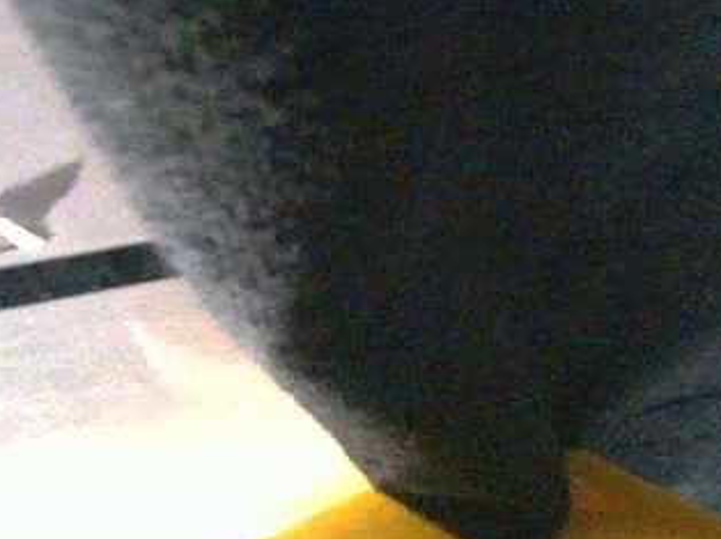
Question: What's the z-distance of the spot at pixel (602, 338) from the camera? Round it.
Answer: 9 cm

Question: Tell me the distance from the viewpoint to the spot at pixel (536, 225). Round it.
Answer: 7 cm

Question: depth of the spot at pixel (143, 264)
Round it.
Answer: 6 cm

Question: What distance separates the spot at pixel (625, 372) from the camera? Round it.
Answer: 9 cm

Question: Depth to the spot at pixel (559, 530), please. Round it.
Answer: 7 cm

Question: Distance of the spot at pixel (526, 248) from the lens? Round it.
Answer: 7 cm

Question: How far away from the viewer does the spot at pixel (274, 434) sit? Round it.
Answer: 8 cm

